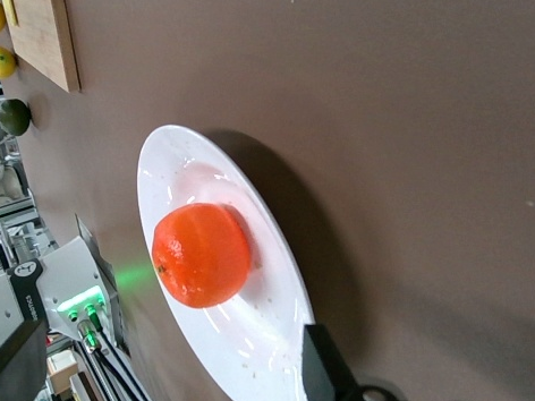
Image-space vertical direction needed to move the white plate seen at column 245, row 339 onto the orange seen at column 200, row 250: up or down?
up
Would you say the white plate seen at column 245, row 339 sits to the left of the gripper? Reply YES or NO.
NO.
